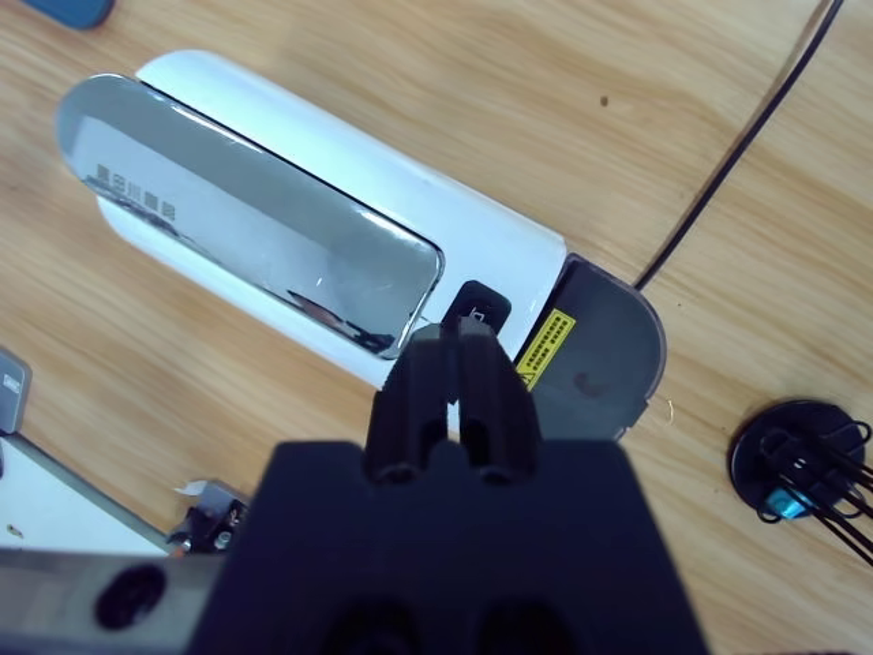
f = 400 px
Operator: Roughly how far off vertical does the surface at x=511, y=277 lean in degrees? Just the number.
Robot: 60
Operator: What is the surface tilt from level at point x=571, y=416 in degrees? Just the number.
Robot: 0
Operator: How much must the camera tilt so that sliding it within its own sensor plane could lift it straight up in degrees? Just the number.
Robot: 77
